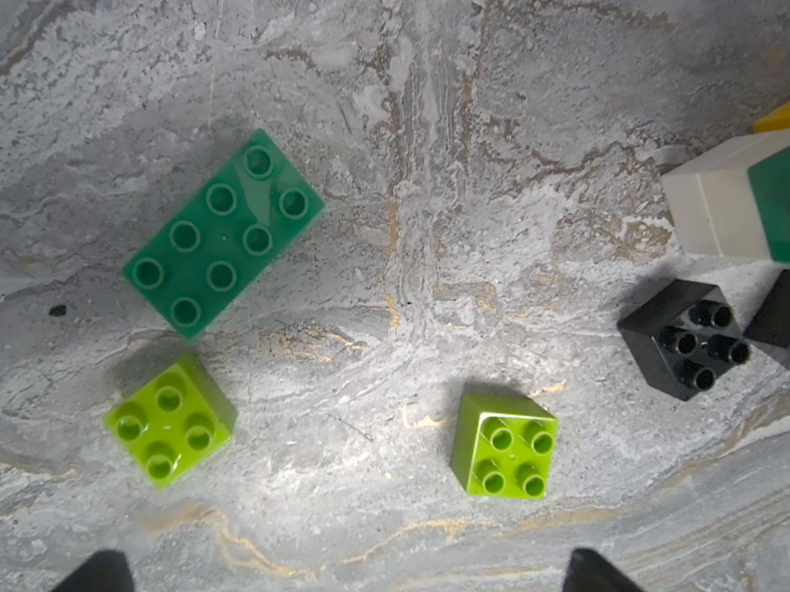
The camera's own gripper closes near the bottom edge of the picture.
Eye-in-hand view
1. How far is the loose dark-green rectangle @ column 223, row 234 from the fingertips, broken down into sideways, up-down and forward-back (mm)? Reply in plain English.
The loose dark-green rectangle @ column 223, row 234 is 41mm to the left, 42mm up and 84mm forward.
